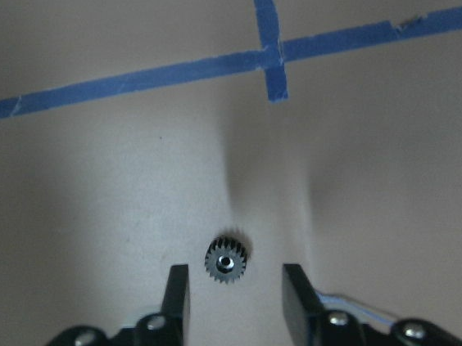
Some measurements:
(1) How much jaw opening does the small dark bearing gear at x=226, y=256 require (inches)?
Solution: Somewhere near 0.8 inches.
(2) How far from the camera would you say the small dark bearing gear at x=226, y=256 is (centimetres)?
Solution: I'd say 19.7 centimetres.
